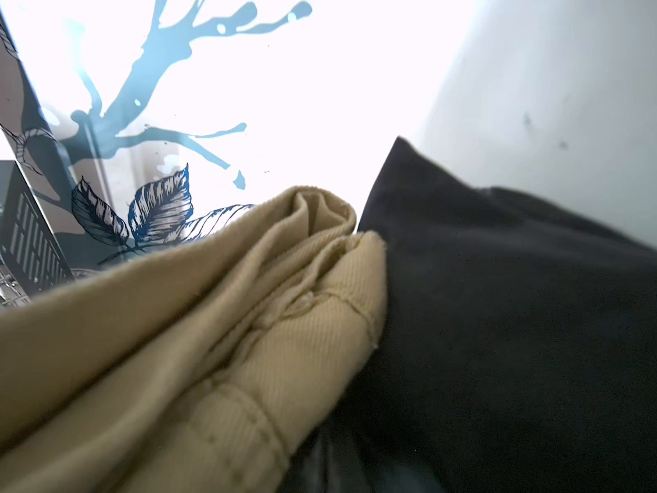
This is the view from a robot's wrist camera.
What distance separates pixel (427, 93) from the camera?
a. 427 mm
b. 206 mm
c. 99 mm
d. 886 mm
b. 206 mm
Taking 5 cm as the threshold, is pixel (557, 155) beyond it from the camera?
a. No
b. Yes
b. Yes
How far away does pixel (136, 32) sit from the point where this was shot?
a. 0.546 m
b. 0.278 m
b. 0.278 m
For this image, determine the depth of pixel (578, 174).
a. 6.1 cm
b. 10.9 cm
b. 10.9 cm
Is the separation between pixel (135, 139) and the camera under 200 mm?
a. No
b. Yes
a. No
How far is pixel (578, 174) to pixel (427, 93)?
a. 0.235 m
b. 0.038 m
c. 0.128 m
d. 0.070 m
c. 0.128 m
